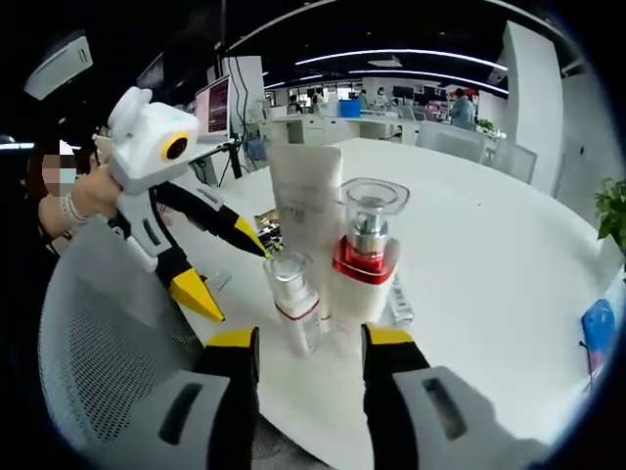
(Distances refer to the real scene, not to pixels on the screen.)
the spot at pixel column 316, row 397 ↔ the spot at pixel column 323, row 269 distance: 12.7 centimeters
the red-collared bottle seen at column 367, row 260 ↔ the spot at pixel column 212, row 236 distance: 35.4 centimeters
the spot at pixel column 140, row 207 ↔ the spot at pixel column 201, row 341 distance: 17.1 centimeters
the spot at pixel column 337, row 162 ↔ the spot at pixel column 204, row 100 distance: 83.8 centimeters
